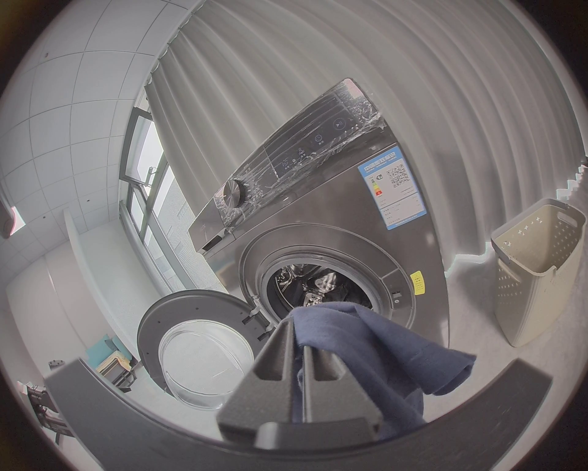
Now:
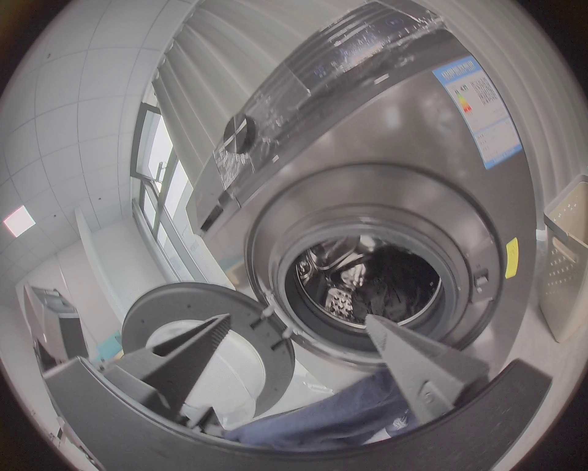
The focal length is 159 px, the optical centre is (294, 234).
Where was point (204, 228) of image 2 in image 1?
[205, 248]
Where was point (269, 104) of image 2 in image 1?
[254, 178]
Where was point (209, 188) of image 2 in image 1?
[210, 221]
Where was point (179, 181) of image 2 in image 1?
[166, 184]
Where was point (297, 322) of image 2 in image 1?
[277, 319]
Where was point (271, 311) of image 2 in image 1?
[257, 311]
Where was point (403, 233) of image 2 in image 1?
[336, 264]
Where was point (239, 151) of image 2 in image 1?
[235, 207]
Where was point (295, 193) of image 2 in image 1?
[271, 236]
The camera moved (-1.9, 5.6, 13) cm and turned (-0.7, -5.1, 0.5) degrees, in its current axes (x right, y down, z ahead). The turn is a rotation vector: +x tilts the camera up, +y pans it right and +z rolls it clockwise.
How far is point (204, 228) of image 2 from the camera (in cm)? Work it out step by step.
In image 1: (205, 248)
Lens distortion: too large to triangulate
Depth ≈ 35.2 cm
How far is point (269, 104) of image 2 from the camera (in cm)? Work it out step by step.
In image 1: (254, 178)
Lens distortion: too large to triangulate
Depth ≈ 16.7 cm
